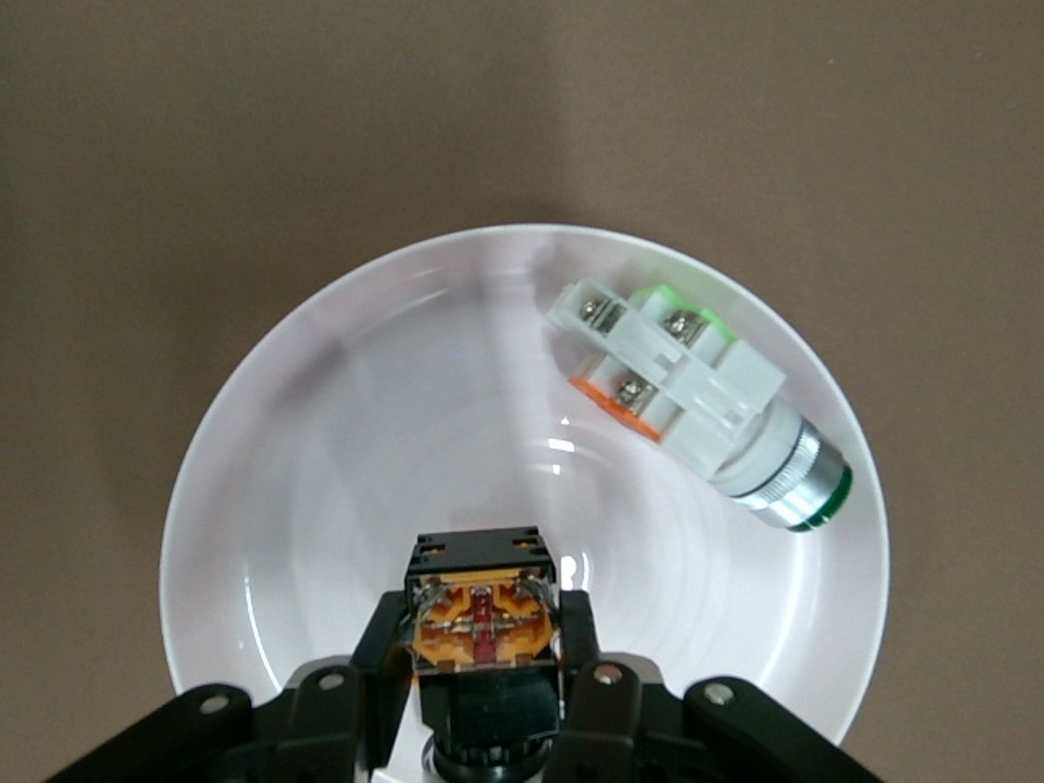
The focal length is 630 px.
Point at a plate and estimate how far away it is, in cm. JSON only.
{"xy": [408, 406], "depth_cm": 16.6}
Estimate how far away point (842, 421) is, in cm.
15.8
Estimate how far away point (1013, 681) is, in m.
0.193
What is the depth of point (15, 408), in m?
0.162
